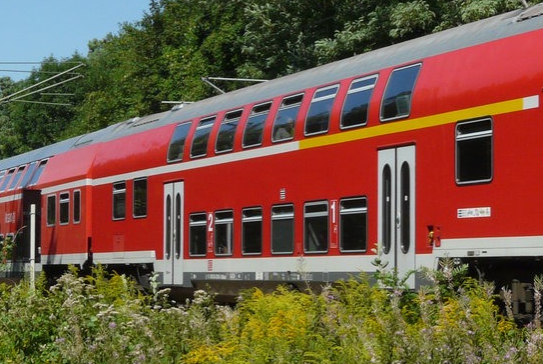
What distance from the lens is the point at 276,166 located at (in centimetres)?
1922

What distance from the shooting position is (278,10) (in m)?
40.6

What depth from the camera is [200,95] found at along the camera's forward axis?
51970 millimetres

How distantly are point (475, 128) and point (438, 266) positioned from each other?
174 cm

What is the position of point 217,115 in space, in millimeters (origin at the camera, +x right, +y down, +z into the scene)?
(-956, -1176, 21844)

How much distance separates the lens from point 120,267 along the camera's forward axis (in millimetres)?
26257

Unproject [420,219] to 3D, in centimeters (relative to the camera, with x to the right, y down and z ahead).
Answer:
(188, 48, 1542)

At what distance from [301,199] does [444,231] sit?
12.6 feet

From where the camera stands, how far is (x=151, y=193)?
24.3 meters

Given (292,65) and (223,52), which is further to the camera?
(223,52)

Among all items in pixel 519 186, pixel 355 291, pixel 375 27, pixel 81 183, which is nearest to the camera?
pixel 355 291

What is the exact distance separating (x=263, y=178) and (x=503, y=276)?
6.15m

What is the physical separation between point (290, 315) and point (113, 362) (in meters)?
1.49

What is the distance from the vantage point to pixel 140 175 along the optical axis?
24943 millimetres

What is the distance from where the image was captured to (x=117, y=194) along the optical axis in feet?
86.1

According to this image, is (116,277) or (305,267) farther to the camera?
(305,267)

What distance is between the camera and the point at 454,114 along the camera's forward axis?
14.8 meters

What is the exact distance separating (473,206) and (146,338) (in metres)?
5.38

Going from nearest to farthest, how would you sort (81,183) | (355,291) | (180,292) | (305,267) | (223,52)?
(355,291)
(305,267)
(180,292)
(81,183)
(223,52)

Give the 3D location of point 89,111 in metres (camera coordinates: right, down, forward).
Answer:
(-10.48, -4.09, 72.07)

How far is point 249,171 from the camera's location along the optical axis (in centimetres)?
2013

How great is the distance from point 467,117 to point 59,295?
532cm
